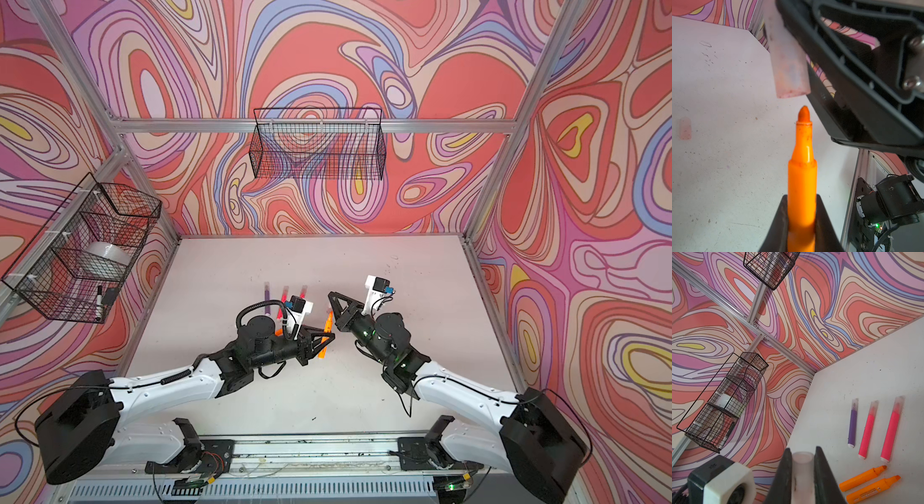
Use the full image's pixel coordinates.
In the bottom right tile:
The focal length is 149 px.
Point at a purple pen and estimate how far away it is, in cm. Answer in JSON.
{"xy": [852, 422], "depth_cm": 41.4}
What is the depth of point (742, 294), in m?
0.711
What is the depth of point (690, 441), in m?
0.559
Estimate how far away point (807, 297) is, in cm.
59.0
